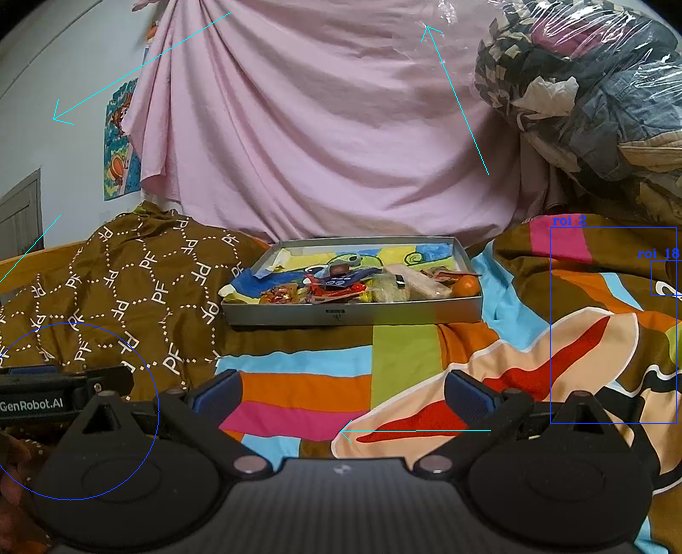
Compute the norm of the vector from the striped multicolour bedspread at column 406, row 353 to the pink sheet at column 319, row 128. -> Approx. 48.9 centimetres
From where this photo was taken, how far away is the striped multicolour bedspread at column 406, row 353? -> Approx. 34.7 centimetres
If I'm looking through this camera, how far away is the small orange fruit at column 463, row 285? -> Approx. 35.8 centimetres
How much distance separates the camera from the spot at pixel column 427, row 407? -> Approx. 28.9 centimetres
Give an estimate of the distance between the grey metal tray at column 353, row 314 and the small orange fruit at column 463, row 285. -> Approx. 13.9 centimetres
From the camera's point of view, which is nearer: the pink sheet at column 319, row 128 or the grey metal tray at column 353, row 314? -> The grey metal tray
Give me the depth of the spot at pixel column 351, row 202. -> Approx. 59.0 centimetres
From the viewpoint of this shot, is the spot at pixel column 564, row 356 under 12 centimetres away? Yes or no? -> No
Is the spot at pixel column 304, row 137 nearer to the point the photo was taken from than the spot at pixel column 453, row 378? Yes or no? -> No
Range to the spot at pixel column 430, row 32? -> Approx. 45.7 centimetres
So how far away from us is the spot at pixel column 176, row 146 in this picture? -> Approx. 59.0 centimetres
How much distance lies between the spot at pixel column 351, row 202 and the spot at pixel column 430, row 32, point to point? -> Approx. 41.5 centimetres
